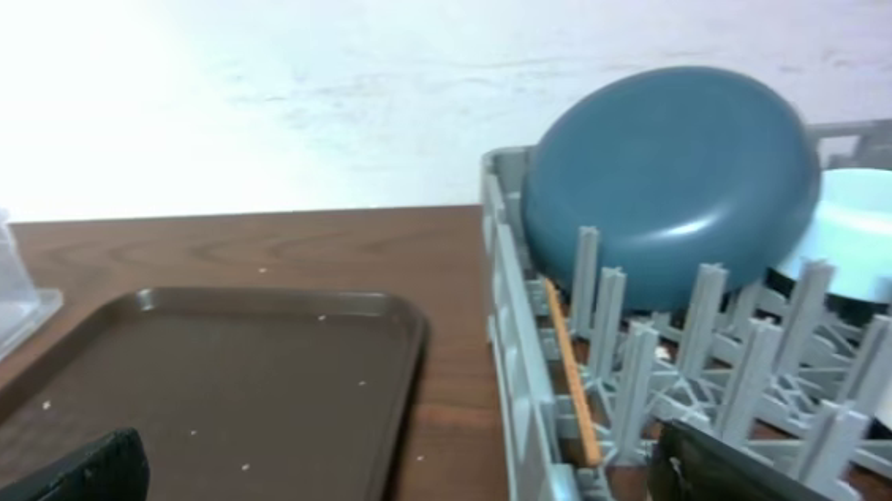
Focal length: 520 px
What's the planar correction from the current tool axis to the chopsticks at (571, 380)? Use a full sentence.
The sideways and vertical offset from the gripper's axis to the chopsticks at (571, 380) is 110 millimeters right and 112 millimeters down.
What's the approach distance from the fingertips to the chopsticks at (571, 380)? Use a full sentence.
The fingertips would draw even with the chopsticks at (571, 380) after a forward move of 188 millimeters.
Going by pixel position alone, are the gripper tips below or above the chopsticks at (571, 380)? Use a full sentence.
In the photo, the gripper tips are below the chopsticks at (571, 380).
